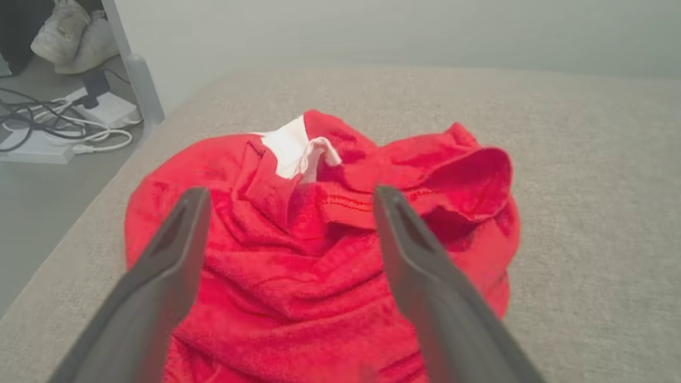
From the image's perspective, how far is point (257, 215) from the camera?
0.203 meters

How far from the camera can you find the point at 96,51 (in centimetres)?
123.8

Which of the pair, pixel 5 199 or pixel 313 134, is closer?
pixel 313 134

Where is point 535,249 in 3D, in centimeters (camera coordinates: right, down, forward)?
(10.4, 3.1, 23.1)

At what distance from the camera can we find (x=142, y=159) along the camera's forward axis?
0.335 m

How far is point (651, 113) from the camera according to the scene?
33.0 cm

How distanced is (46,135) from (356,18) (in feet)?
2.766

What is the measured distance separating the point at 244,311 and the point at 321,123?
0.482ft

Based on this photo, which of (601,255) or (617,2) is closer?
(601,255)

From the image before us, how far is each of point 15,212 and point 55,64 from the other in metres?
0.557

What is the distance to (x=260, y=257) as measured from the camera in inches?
7.19

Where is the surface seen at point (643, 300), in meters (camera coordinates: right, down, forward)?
(0.145, 0.052, 0.209)

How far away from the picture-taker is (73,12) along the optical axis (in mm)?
1144

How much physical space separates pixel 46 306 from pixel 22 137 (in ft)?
3.233

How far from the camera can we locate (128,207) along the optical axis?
235 mm

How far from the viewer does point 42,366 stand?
200 millimetres

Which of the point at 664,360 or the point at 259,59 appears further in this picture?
the point at 259,59

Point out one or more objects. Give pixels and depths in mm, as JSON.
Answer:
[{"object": "garment", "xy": [318, 277], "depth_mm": 182}]
